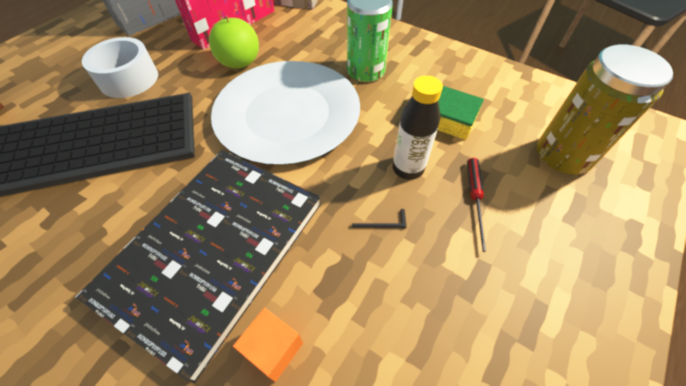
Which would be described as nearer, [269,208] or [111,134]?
[269,208]

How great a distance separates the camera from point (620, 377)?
1.109 ft

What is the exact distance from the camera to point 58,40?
25.99 inches

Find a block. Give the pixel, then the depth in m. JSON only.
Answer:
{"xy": [269, 344], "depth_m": 0.317}

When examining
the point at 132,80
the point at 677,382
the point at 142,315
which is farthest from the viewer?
the point at 677,382

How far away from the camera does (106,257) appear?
0.412 m

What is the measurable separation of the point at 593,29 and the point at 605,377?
7.560 feet

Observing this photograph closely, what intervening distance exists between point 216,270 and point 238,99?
0.288 m

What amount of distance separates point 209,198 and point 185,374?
197 millimetres

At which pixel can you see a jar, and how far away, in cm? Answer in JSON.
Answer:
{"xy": [603, 107], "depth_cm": 38.3}

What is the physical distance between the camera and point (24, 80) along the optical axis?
1.952 ft

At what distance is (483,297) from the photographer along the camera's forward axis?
1.254 ft

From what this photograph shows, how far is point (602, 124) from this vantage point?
0.396 m

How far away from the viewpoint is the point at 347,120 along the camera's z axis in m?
0.518

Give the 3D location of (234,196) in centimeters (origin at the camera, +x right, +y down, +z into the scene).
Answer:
(-13.6, 0.4, 43.8)

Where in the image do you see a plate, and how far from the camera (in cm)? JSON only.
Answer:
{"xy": [285, 112], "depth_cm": 54.2}

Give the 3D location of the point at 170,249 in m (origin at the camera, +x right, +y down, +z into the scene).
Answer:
(-0.197, 0.064, 0.398)

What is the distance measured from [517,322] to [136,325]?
392 millimetres

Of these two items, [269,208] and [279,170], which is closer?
[269,208]

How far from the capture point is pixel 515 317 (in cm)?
37.0
